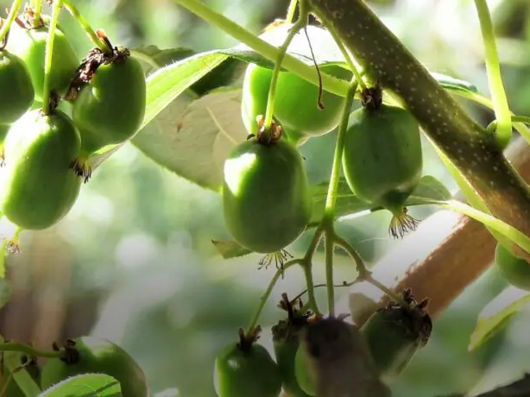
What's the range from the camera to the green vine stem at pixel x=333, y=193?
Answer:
27.5 cm from the camera.
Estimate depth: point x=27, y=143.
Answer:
Its depth is about 28.2 cm.
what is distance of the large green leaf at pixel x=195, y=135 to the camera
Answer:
The depth is 38.0 cm.
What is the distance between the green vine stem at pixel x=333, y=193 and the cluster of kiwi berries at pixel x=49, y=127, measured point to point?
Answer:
Roughly 6.6 cm.
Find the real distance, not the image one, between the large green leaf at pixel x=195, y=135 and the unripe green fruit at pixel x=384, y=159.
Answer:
~12.0 cm
